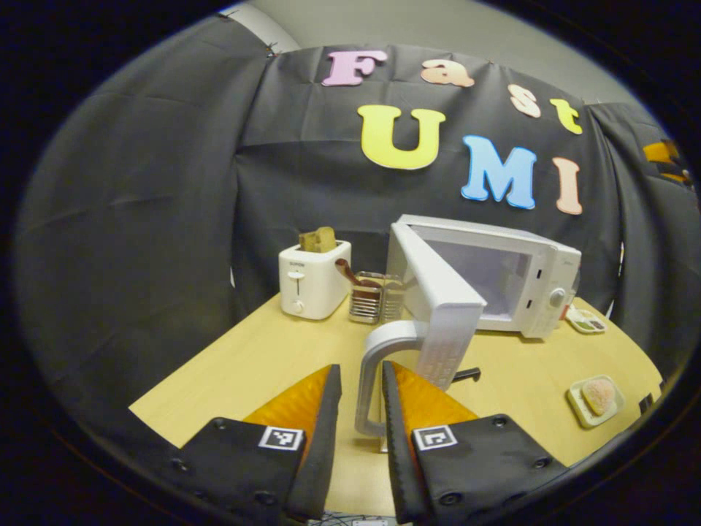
Let me know the depth of the desk at x=242, y=364. (in meters) Format: JSON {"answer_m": 0.353}
Give the depth of the handle at x=370, y=379 relative to the camera. (in meters) Format: JSON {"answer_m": 0.139}
What depth does the camera see the spot at pixel x=235, y=406 at in meters? Format: JSON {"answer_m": 0.252}
